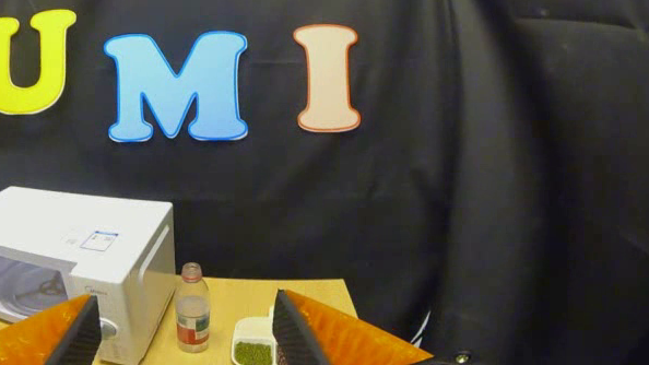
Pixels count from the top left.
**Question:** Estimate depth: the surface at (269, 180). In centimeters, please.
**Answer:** I'd estimate 76.8 centimeters.

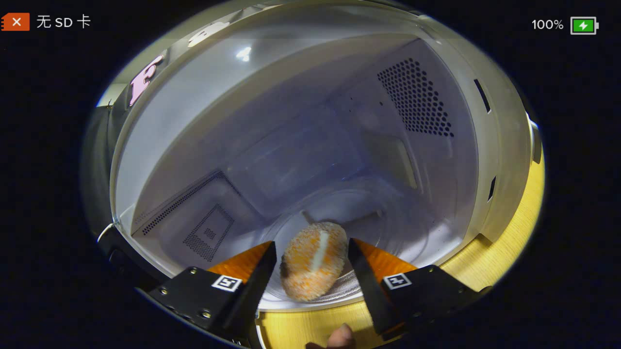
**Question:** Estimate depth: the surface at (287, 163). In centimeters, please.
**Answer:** I'd estimate 31.4 centimeters.

